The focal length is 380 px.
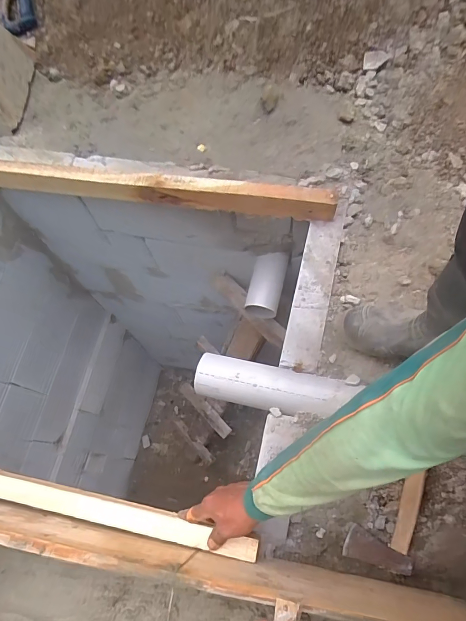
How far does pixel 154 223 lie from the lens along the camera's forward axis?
1.04 meters

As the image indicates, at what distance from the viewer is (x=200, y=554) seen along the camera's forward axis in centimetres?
53.7

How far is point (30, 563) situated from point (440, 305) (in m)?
0.71

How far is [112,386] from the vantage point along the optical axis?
5.744 ft

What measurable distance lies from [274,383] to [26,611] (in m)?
0.52

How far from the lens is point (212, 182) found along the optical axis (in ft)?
2.76

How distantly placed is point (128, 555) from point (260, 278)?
694 mm

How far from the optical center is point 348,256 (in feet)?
2.69

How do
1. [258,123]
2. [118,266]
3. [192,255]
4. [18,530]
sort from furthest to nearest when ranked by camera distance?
[118,266]
[192,255]
[258,123]
[18,530]

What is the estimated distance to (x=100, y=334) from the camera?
1.63 meters

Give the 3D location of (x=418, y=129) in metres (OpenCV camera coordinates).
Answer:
(0.440, -0.411, 0.929)

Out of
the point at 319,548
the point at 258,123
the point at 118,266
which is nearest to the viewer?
the point at 319,548

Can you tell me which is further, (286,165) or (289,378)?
(286,165)

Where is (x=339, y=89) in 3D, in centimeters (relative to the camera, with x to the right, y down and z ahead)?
(27.0, -53.0, 100.2)

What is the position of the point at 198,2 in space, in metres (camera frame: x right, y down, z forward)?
(-0.080, -0.771, 1.099)

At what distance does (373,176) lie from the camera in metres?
0.89

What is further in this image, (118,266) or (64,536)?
(118,266)

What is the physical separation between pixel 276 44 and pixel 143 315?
97.3 centimetres

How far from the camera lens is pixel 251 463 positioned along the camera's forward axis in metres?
2.00

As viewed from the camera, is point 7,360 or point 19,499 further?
point 7,360

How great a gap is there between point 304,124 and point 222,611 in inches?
40.31

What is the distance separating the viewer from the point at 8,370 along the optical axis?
1.17 meters

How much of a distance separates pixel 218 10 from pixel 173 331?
3.333ft
